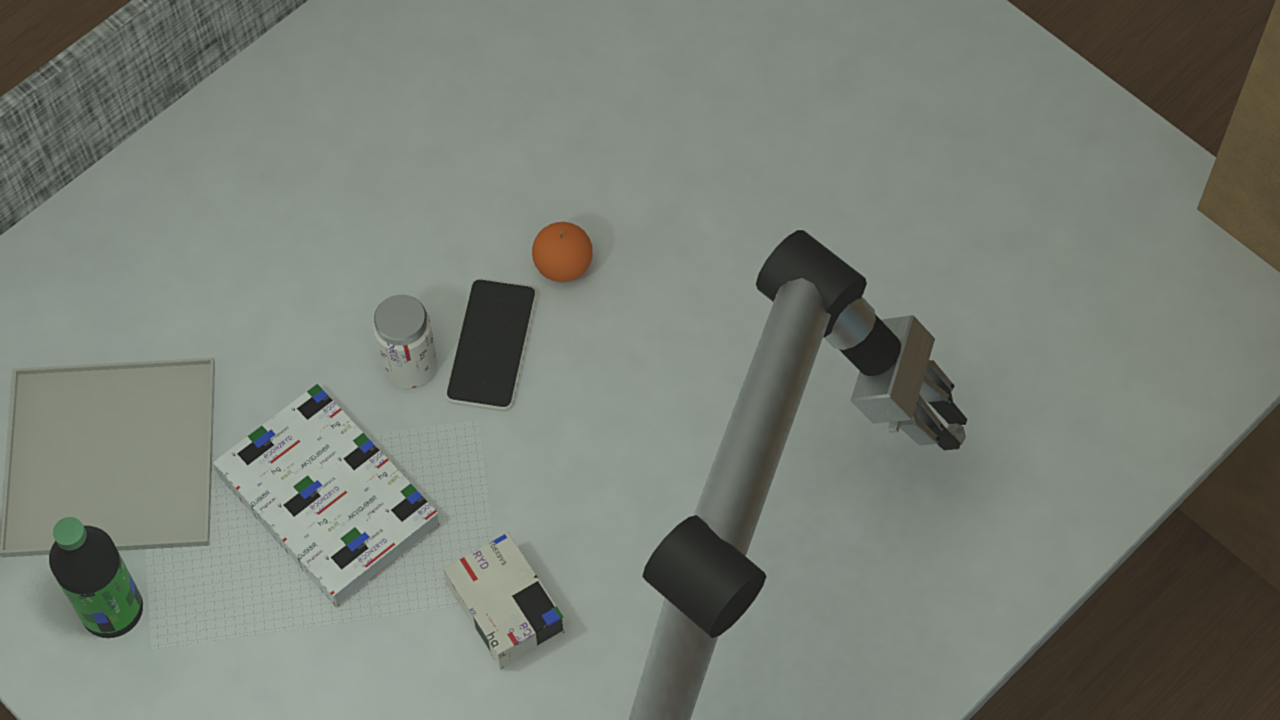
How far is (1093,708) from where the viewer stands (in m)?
3.060

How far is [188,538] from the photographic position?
8.182 feet

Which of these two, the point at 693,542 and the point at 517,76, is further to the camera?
the point at 517,76

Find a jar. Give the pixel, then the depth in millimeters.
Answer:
(405,341), 2484 millimeters

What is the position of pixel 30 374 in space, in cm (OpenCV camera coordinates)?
(-67.3, 1.6, 258.8)

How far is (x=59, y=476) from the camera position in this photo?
99.60 inches

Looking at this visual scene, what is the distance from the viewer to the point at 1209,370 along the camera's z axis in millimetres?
2579

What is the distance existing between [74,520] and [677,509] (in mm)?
631

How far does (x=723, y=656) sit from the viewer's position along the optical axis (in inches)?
95.62

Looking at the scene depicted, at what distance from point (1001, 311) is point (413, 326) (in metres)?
0.657

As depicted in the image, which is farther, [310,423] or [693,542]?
[310,423]

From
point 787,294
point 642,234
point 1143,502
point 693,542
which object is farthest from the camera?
point 642,234

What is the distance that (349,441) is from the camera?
8.240 feet

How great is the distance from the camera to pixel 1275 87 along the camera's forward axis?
7.940 feet

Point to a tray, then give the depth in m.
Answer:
(110, 454), 2.541 m

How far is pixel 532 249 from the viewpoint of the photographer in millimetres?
2616

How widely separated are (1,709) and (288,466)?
2.677 ft

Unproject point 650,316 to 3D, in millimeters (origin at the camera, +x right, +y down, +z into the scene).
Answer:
(12, -49, 2618)

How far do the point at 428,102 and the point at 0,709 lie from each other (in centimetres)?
101.4
